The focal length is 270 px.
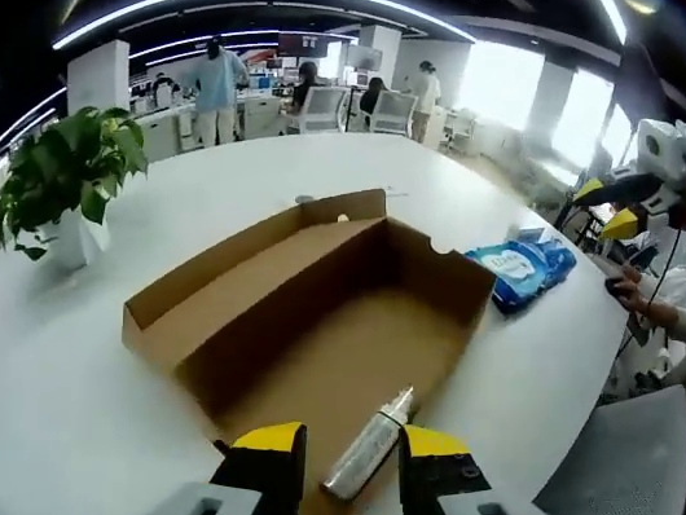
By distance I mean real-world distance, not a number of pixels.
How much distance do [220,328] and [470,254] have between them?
0.357 meters

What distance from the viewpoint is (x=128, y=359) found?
233 millimetres

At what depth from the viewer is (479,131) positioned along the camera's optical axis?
3.658 m

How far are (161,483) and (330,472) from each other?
0.165m

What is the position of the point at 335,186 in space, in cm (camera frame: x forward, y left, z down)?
(60.6, 1.7, -16.1)

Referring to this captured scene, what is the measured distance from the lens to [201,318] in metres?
0.215

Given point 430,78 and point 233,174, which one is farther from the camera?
point 430,78

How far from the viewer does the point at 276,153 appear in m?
0.785

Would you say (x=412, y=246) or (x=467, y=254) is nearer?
(x=412, y=246)

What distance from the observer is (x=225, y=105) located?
82.37 inches

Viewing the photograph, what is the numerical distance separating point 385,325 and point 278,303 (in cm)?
13.5

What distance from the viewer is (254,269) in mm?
297

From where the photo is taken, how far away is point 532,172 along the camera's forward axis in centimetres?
181.2

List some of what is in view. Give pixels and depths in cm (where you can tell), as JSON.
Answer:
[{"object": "brown cardboard shoe box", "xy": [313, 326], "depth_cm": 29.5}, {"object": "silver bottle", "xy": [366, 453], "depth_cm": 16.9}, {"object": "potted plant", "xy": [69, 171]}, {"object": "grey mesh chair", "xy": [625, 469]}, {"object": "blue soft pack", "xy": [519, 272], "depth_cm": 35.7}]

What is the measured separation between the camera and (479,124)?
3.602m

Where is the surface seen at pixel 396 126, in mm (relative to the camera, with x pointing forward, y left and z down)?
(2666, -554, -1438)

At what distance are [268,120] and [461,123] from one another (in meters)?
2.859

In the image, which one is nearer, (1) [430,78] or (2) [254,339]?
(2) [254,339]
